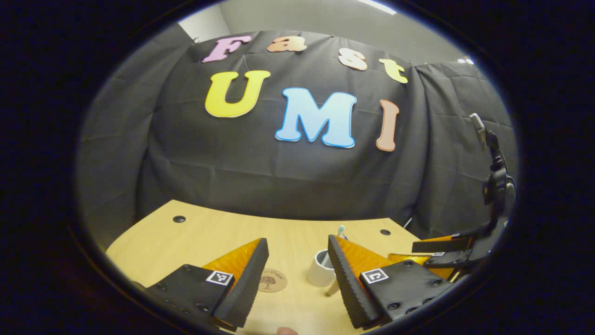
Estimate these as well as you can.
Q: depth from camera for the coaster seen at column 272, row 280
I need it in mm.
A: roughly 289 millimetres
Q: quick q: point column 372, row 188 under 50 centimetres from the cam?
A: no
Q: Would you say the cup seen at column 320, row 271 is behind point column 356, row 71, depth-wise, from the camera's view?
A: no
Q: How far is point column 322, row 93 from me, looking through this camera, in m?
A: roughly 0.747 metres
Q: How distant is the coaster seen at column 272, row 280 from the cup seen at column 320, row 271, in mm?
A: roughly 139 millimetres
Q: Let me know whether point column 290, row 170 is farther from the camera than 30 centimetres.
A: yes
